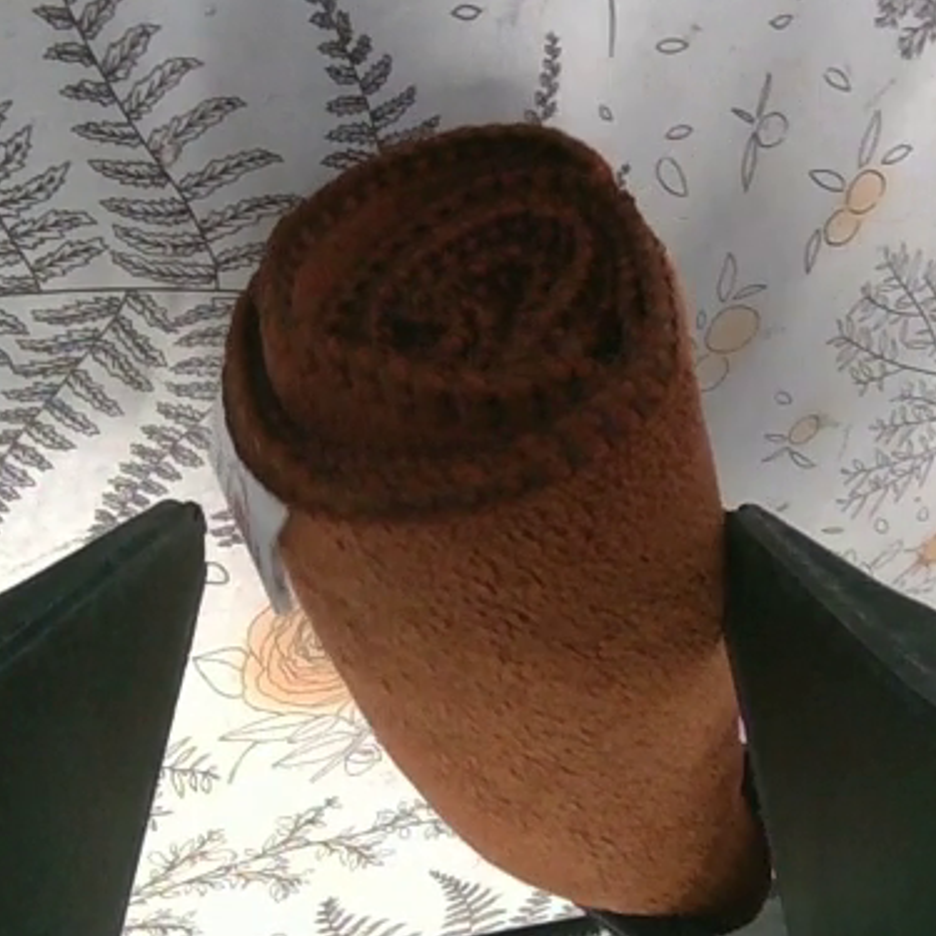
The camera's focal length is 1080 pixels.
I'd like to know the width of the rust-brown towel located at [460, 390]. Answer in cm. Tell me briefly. The real-world width of the rust-brown towel located at [460, 390] is close to 5.6 centimeters.
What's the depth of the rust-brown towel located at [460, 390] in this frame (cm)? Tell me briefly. The camera is separated from the rust-brown towel located at [460, 390] by 12.3 centimeters.
